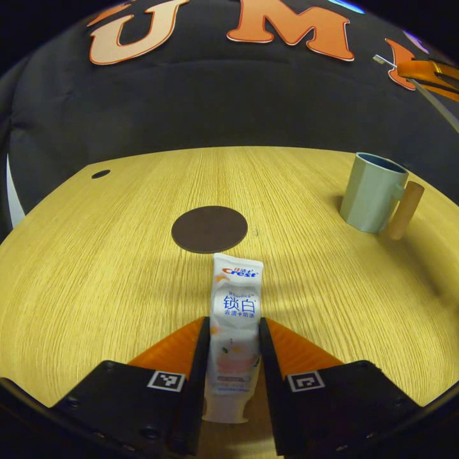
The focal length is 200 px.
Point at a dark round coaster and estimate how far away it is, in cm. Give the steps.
Pixel: (210, 228)
Endpoints: (171, 229), (247, 229)
Size in pixels = 247 − 171 = 76 px
Real size ≈ 9.5 cm
Depth = focal length × real size / size in pixels = 200 × 9.5 / 76 = 25.0 cm
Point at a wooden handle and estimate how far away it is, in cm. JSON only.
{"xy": [400, 225], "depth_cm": 18.2}
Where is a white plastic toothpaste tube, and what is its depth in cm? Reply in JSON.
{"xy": [233, 368], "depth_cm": 10.4}
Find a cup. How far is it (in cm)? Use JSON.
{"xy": [377, 189], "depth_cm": 19.5}
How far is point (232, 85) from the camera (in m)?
0.397
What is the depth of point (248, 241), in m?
0.237
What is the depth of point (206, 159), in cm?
46.6
